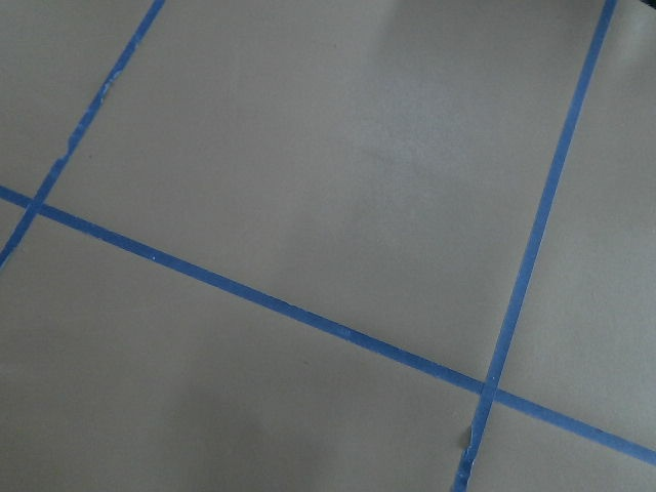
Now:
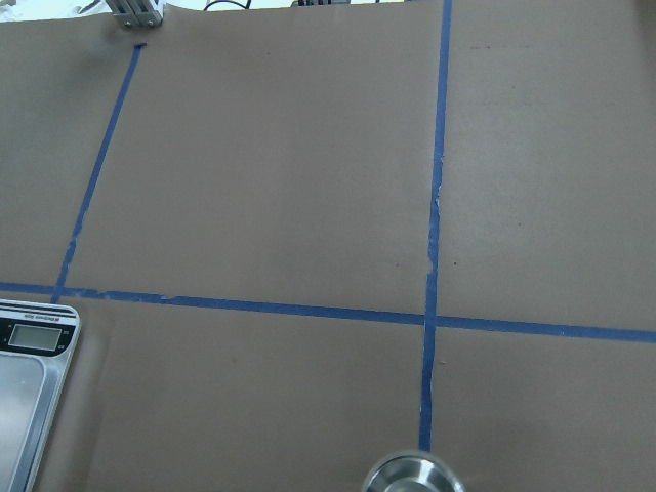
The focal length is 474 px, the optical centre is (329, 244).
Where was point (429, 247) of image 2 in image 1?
[74, 132]
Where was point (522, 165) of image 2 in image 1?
[212, 78]
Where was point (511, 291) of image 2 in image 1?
[129, 202]
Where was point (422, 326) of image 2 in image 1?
[24, 209]
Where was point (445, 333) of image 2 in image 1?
[42, 223]
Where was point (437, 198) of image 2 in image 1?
[108, 83]
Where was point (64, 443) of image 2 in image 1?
out of view
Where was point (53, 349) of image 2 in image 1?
out of view
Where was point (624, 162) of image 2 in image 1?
[312, 109]
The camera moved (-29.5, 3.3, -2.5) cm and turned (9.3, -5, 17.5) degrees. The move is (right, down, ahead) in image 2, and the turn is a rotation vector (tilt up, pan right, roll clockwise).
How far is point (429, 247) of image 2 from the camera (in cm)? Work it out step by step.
Same point in image 1: (74, 132)
Lens distortion: small
Corrected for the turn = (74, 132) rotated by (-9.3, 5, -17.5) degrees = (118, 283)
Shift in x = 118 - 429 = -311 px
Pixels from centre = 118 - 329 = -211 px
Depth = (focal length · move right - pixels from centre · move ahead) / shift = (474 · (-29.5) - (-211) · (-2.5)) / (-311) = (-13983 - 527.5) / (-311) = -14510.5 / (-311) = 46.7 cm
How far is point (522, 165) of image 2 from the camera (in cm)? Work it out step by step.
Same point in image 1: (212, 78)
Lens distortion: small
Corrected for the turn = (212, 78) rotated by (-9.3, 5, -17.5) degrees = (227, 196)
Shift in x = 227 - 522 = -295 px
Pixels from centre = 227 - 329 = -102 px
Depth = (focal length · move right - pixels from centre · move ahead) / shift = (474 · (-29.5) - (-102) · (-2.5)) / (-295) = (-13983 - 255) / (-295) = -14238 / (-295) = 48.3 cm
